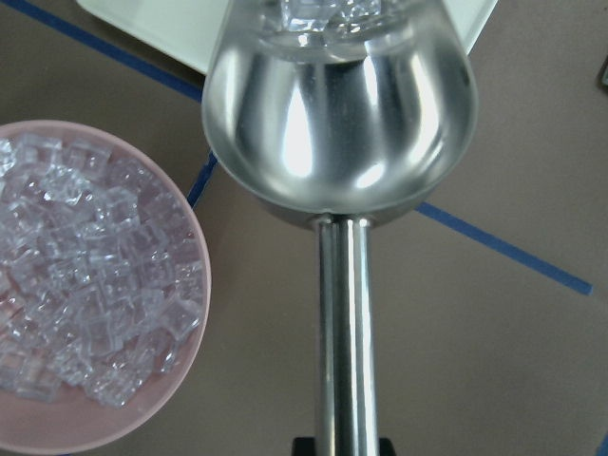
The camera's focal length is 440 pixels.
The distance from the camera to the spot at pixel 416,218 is 35.6 centimetres.
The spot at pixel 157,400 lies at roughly 26.5 centimetres from the camera.
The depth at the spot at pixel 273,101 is 15.0 centimetres.
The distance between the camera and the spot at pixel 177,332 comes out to 29.1 centimetres.
